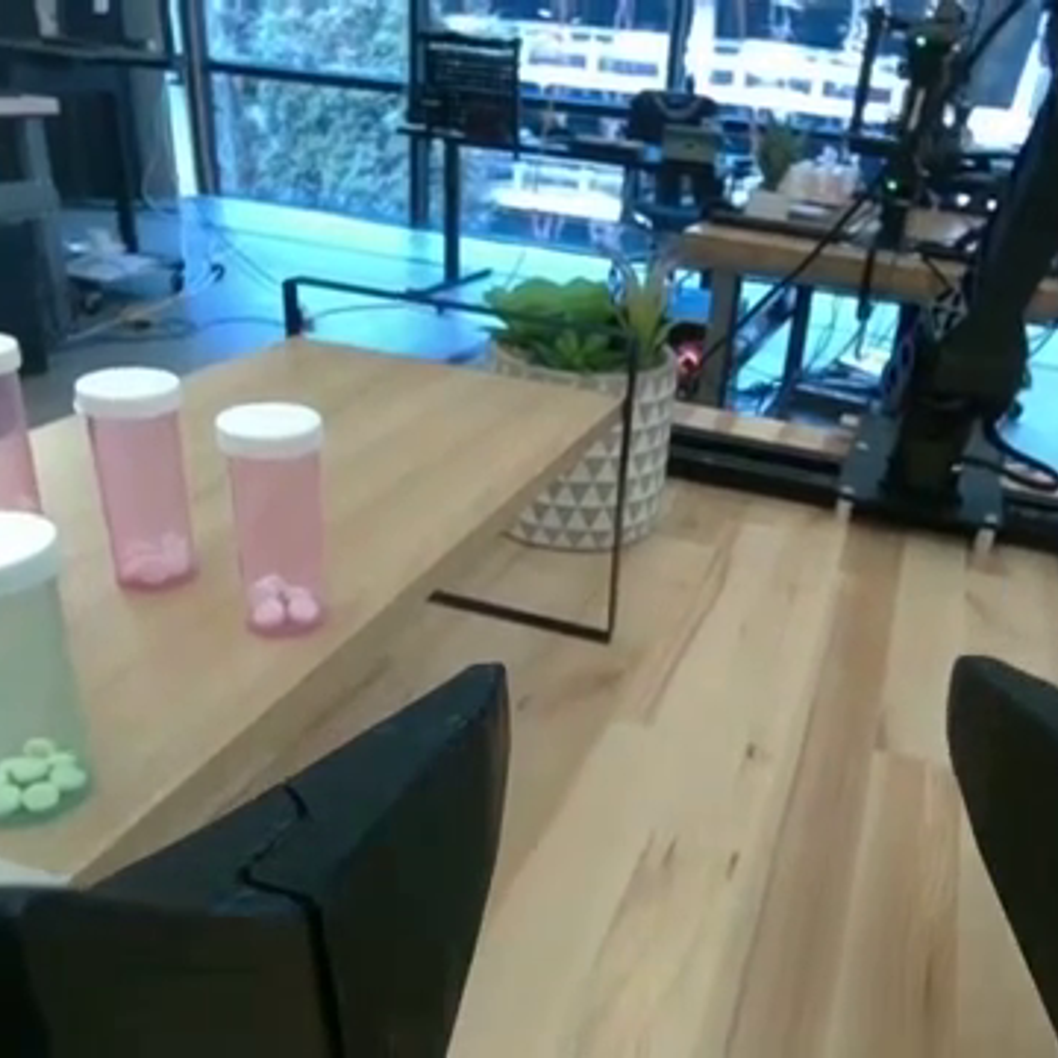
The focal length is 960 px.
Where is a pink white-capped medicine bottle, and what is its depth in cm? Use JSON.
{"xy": [268, 436], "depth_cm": 24.5}
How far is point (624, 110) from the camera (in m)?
3.702
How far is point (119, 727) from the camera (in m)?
0.228
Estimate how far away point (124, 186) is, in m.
3.665
